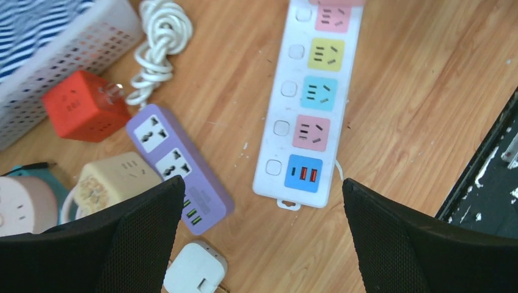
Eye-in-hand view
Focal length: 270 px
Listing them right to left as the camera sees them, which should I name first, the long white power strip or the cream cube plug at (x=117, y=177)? The long white power strip.
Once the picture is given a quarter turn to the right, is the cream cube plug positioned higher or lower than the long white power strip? Higher.
